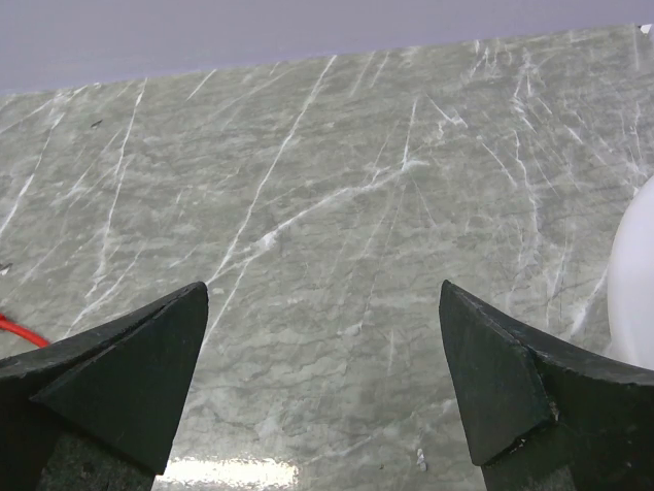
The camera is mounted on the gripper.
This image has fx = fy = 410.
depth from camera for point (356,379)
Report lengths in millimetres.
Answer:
Maybe 247 mm.
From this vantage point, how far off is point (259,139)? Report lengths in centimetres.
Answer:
About 40.2 cm from the camera.
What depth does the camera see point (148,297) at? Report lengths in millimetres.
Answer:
Estimated at 309 mm.
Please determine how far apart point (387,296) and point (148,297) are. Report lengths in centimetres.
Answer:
Around 18.0 cm.
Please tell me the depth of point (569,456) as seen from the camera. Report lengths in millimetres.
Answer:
Depth: 68 mm.
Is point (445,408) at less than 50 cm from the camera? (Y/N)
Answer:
Y.
